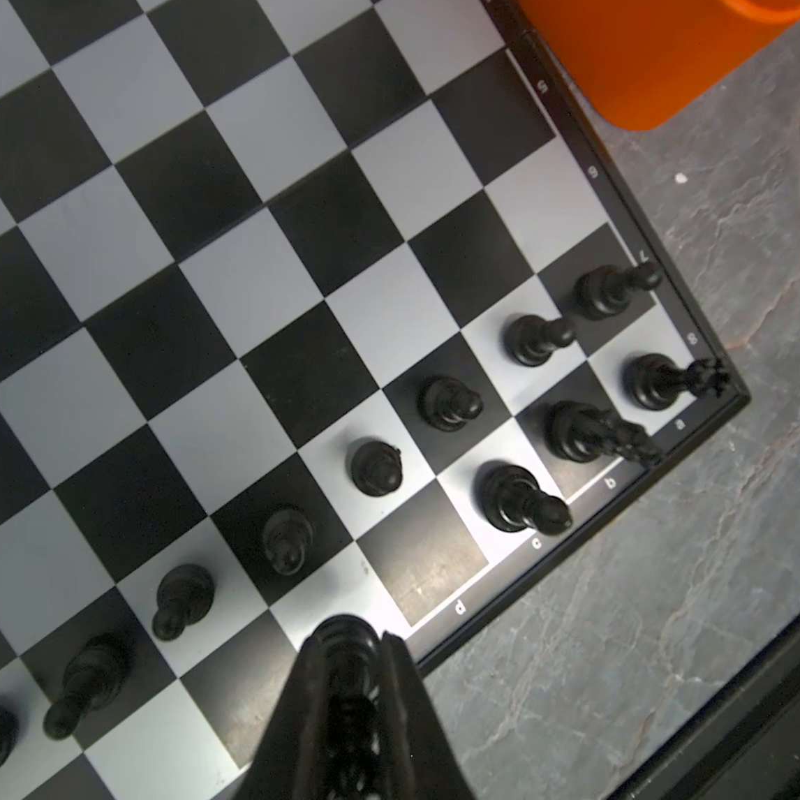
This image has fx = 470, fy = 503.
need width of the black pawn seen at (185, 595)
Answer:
Side to side, the width of the black pawn seen at (185, 595) is about 1.5 cm.
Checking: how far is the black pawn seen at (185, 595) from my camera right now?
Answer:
In this image, the depth of the black pawn seen at (185, 595) is roughly 12.6 cm.
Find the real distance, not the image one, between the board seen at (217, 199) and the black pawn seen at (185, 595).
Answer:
The board seen at (217, 199) and the black pawn seen at (185, 595) sit about 10.7 cm from each other.
